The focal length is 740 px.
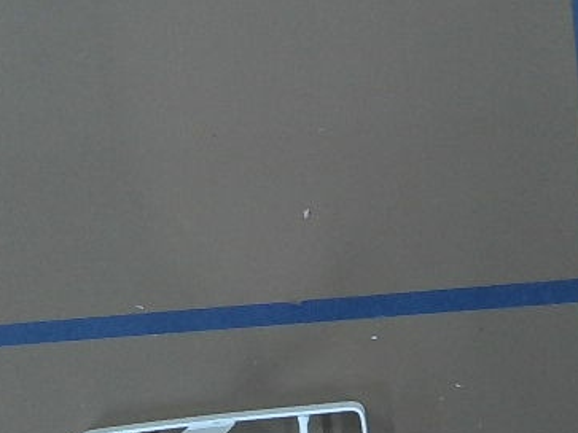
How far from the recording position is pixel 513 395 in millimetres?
313

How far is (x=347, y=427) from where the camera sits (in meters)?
0.318

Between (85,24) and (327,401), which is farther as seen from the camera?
(85,24)

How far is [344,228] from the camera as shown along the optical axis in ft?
1.073

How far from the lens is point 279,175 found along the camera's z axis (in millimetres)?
332

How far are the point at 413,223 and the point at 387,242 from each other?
14 millimetres

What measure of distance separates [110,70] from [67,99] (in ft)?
0.079

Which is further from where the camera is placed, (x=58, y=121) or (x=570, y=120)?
(x=58, y=121)

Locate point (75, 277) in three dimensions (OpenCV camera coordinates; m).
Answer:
(-0.098, 0.028, 0.341)

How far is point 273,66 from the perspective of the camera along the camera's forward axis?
0.336 m

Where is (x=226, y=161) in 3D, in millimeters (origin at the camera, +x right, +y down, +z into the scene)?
(-28, -25, 336)

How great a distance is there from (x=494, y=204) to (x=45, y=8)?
0.224 meters

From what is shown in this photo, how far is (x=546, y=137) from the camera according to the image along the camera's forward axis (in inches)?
12.56

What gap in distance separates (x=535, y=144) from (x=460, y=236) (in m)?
0.051

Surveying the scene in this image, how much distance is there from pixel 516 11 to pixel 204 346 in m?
0.200

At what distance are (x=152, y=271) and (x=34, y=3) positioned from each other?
0.137 m

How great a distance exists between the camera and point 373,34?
0.332 m

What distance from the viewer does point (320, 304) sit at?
0.326m

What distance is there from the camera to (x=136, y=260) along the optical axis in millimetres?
338

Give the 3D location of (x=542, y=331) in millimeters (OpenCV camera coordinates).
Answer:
(108, 49, 313)

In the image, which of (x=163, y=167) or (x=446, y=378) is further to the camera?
(x=163, y=167)
